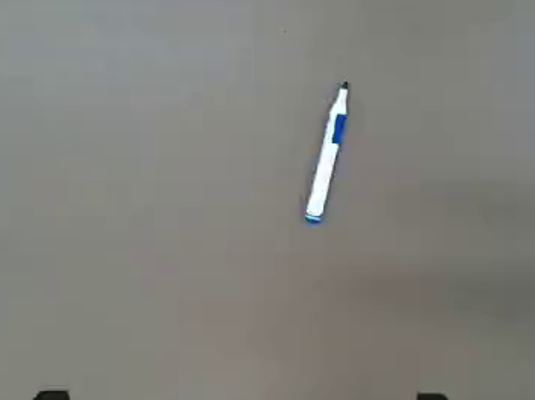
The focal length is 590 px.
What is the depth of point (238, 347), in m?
0.602
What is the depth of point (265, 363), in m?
0.602
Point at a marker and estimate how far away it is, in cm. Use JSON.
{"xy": [340, 109], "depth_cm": 55.2}
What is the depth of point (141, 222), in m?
0.588
